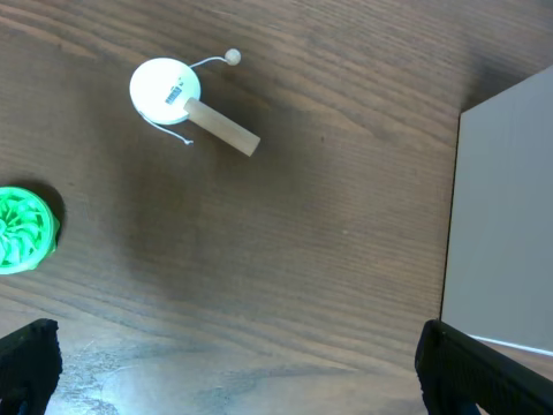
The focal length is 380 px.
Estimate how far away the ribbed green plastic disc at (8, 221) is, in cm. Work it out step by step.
True span ≈ 5.1 cm
Edge pixels: (8, 187), (8, 273)
Span in pixels = 273 - 187 = 86 px
Depth = focal length * true span / span in pixels = 380 * 5.1 / 86 = 22.5 cm
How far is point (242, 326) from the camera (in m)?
0.258
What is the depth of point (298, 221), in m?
0.279
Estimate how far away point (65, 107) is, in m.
0.259
